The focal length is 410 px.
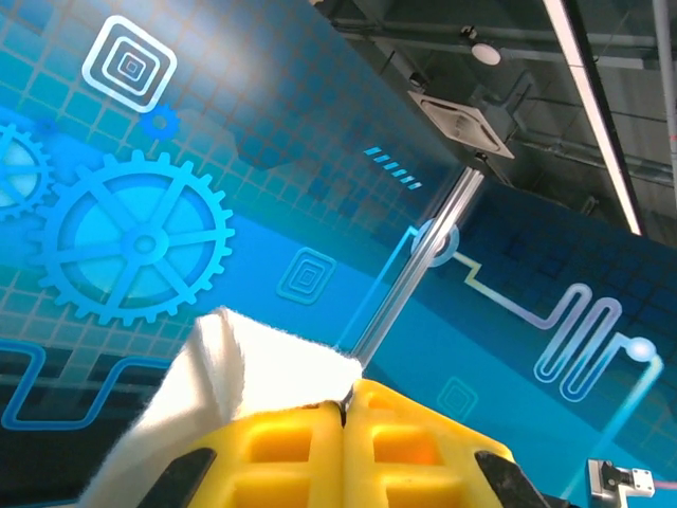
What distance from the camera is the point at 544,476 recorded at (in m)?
0.73

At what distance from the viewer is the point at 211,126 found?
60.6 cm

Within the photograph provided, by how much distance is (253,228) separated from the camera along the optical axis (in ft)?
2.37

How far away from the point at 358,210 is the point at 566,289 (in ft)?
1.41

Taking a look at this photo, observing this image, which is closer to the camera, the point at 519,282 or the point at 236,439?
the point at 236,439

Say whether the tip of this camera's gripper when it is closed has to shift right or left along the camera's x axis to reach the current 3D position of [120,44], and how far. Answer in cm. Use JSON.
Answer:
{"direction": "left", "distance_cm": 26.9}

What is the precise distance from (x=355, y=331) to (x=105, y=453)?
56.9 centimetres

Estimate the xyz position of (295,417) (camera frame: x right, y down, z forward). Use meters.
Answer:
(-0.008, 0.029, 0.073)

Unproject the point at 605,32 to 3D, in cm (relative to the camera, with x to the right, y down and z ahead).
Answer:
(160.2, -132.5, 244.2)

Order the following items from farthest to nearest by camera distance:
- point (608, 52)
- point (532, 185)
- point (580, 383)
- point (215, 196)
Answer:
1. point (532, 185)
2. point (608, 52)
3. point (580, 383)
4. point (215, 196)

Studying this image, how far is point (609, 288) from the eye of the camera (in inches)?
28.86

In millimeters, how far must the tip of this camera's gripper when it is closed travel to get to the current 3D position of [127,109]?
566

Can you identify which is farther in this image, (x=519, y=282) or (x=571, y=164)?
(x=571, y=164)

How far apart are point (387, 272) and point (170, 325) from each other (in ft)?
1.64

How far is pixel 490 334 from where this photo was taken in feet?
2.81

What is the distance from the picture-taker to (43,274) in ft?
1.84

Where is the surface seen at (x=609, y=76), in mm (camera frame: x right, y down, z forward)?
(1842, -1199, 2763)

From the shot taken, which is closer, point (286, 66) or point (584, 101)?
point (286, 66)

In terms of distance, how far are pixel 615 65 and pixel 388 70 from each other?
1944 mm

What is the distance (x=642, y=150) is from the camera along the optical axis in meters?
3.23

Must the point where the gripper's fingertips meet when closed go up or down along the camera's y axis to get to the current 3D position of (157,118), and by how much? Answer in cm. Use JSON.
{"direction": "up", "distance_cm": 21.9}

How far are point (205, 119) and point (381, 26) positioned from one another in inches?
139.71

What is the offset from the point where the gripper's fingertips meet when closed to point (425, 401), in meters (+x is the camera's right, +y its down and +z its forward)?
(0.193, 0.296, 0.822)

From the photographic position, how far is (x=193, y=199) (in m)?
0.64

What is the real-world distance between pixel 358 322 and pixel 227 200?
1.570 ft

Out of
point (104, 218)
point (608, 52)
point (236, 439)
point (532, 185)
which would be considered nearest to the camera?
point (236, 439)

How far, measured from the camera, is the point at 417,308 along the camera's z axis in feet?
3.25
